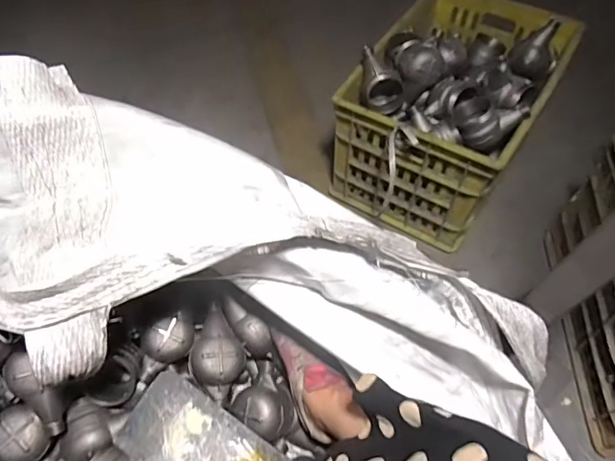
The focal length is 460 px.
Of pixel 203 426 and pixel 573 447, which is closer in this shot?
pixel 203 426

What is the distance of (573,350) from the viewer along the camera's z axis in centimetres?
97.2

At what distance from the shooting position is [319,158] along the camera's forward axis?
4.233 ft

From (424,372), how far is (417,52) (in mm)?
631

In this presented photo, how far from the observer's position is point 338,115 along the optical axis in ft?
3.132

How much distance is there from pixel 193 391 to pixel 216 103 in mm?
1017

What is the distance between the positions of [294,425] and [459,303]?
0.307 metres

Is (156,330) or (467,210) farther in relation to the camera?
(467,210)

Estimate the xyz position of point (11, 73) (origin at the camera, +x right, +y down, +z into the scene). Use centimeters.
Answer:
(-32.1, -17.1, 48.7)

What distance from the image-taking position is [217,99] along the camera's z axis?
4.639ft

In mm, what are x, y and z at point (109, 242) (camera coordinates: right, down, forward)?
(-218, 13, 493)

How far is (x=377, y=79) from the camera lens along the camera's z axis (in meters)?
0.953

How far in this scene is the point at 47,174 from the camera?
0.524 metres

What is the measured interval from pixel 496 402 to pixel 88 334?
56.3 cm

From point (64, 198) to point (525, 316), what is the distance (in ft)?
2.001

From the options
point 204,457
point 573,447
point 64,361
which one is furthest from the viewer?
point 573,447

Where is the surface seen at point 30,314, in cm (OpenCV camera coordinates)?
(-29.9, 9.0, 47.7)

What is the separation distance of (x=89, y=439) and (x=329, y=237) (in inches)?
17.43

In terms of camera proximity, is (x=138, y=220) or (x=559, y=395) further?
(x=559, y=395)

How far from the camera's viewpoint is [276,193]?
556 mm

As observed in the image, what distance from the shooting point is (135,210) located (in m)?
0.522

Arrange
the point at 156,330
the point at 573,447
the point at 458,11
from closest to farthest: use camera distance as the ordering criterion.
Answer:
1. the point at 156,330
2. the point at 573,447
3. the point at 458,11

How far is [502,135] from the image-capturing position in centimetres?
90.7
